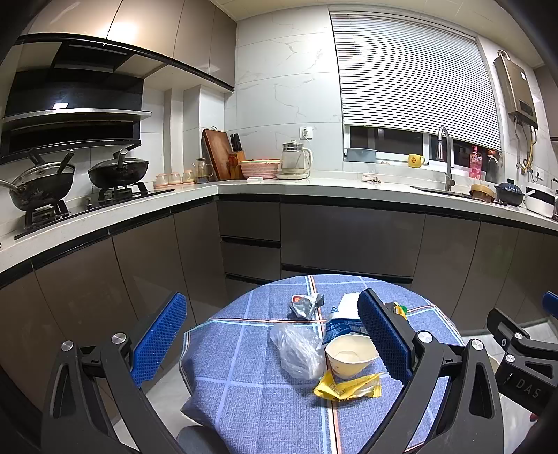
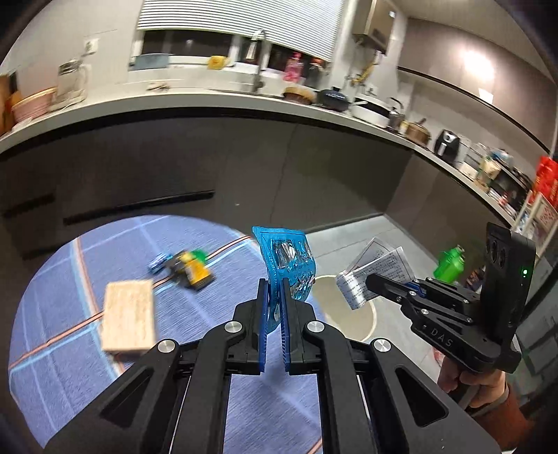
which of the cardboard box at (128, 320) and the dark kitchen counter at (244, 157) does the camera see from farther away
The dark kitchen counter lies farther out.
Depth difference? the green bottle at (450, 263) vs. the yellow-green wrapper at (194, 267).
Estimated 799 mm.
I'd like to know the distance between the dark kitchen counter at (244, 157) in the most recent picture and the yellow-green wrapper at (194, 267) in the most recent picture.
Looks like 631 mm.
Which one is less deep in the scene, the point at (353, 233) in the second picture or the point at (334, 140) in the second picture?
The point at (334, 140) in the second picture is nearer the lens.
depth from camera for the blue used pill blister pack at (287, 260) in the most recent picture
140 mm, roughly.
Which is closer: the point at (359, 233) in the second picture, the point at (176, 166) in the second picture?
Closer: the point at (176, 166) in the second picture
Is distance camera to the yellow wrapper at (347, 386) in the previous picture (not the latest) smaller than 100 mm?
No
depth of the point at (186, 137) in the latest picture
I'd say 648 mm.
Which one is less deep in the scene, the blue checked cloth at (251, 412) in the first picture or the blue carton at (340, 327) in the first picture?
The blue checked cloth, by the look of it.
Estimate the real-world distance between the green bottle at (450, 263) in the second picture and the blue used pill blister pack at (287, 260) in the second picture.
I get 1566 mm.
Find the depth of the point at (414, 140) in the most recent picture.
About 1516 mm from the camera.
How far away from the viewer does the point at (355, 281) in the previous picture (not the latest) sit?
About 579 mm.
